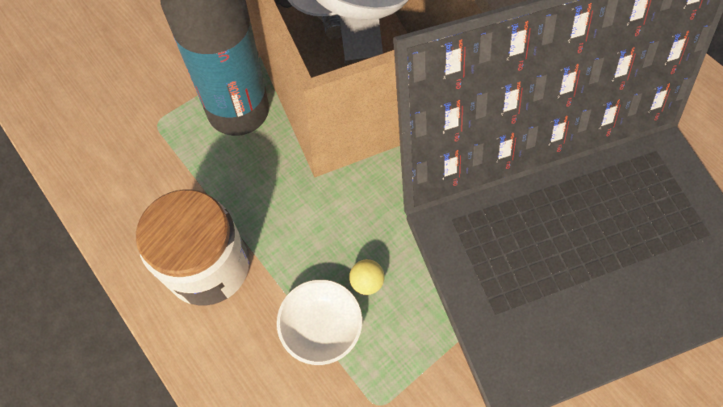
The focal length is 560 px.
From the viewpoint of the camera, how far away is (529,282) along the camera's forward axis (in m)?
0.59

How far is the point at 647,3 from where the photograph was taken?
1.742 feet

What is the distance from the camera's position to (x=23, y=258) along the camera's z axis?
1.27m

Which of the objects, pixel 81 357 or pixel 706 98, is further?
pixel 81 357

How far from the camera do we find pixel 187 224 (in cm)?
51.1

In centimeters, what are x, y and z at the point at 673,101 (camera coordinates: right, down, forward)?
(35.6, -11.7, 64.5)

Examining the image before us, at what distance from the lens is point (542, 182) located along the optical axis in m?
0.64

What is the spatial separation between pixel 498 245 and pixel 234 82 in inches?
12.95

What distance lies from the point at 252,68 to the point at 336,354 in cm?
30.6

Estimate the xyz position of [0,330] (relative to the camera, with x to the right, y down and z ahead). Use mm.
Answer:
(-769, 271, 1202)

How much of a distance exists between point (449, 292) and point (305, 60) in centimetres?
34.5

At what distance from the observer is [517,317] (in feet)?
1.90

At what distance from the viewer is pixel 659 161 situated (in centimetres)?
65.8

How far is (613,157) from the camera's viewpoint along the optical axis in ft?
2.17

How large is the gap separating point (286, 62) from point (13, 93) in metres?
0.39

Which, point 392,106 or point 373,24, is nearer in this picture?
point 392,106

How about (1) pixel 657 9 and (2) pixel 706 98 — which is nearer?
(1) pixel 657 9
